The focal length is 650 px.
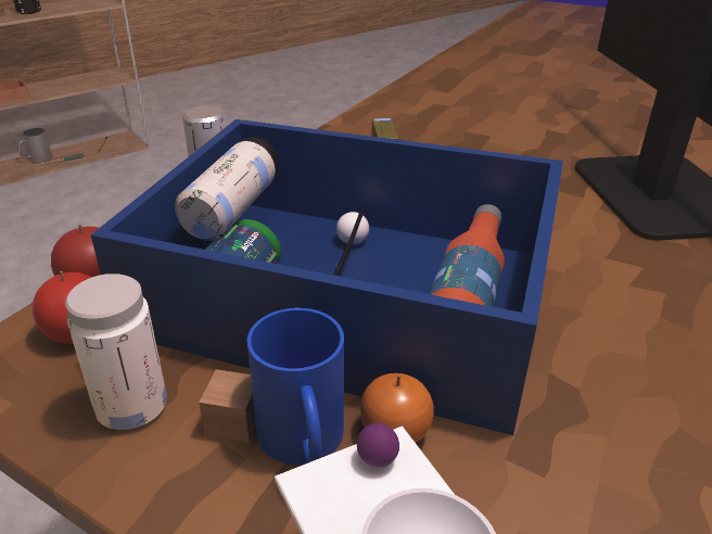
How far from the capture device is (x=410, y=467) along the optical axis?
0.44 metres

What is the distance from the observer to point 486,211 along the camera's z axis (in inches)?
29.03

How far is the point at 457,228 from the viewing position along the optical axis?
80.4 centimetres

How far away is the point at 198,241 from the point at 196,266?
0.670 ft

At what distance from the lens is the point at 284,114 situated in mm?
2842

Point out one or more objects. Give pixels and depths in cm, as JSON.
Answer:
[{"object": "ball", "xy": [348, 226], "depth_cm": 77.8}, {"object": "cube", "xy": [228, 407], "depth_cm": 52.9}, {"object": "mug", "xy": [297, 386], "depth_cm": 48.2}]

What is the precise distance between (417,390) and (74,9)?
2180 mm

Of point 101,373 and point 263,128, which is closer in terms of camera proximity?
point 101,373

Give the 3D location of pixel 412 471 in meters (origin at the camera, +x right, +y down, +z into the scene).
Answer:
(0.037, 0.134, 0.433)

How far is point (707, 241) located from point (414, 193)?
0.36 meters

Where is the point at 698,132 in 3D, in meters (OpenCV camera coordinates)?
(0.556, -0.218, 1.102)

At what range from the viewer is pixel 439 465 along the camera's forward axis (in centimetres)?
53.6

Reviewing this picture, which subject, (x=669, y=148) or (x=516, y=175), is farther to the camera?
(x=669, y=148)

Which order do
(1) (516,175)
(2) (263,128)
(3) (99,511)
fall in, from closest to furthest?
1. (3) (99,511)
2. (1) (516,175)
3. (2) (263,128)

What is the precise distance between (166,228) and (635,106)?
0.90 meters

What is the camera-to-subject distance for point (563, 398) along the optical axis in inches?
23.63

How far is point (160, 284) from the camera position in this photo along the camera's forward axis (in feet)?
1.97

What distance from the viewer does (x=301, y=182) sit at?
2.750 ft
